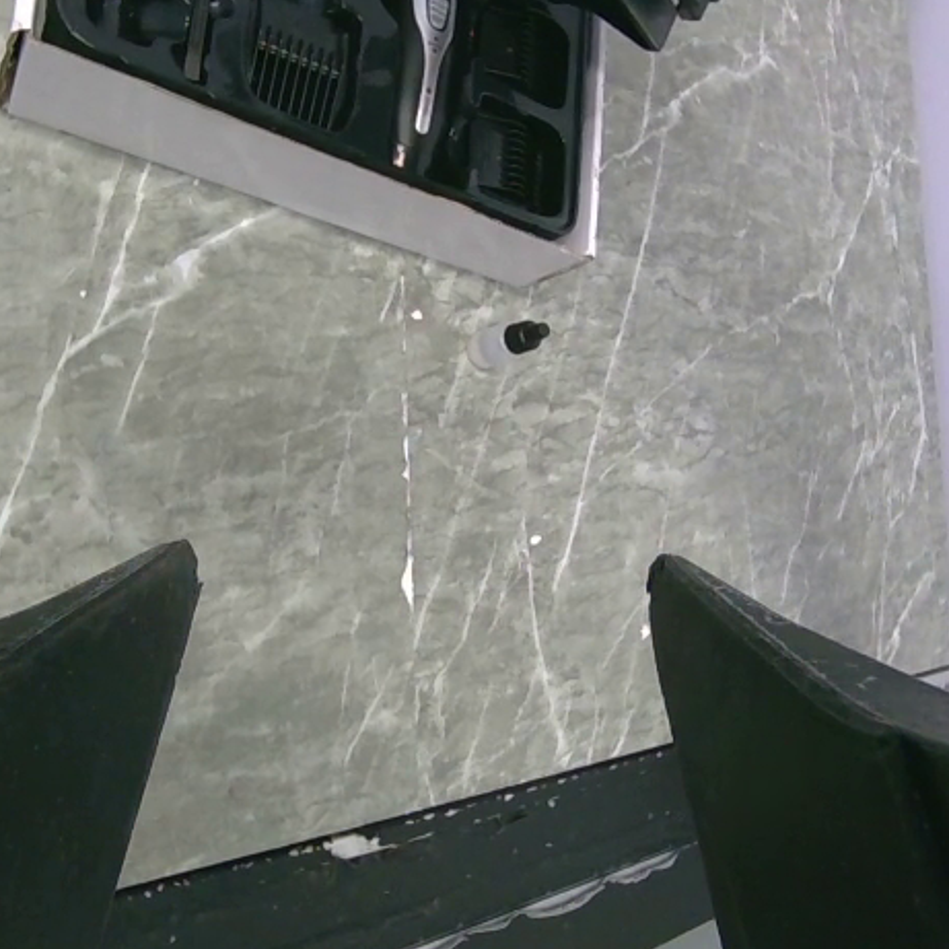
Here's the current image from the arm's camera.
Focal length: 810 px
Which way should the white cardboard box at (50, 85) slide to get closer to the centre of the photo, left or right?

Right.

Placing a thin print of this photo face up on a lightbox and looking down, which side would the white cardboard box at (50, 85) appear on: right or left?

Left.

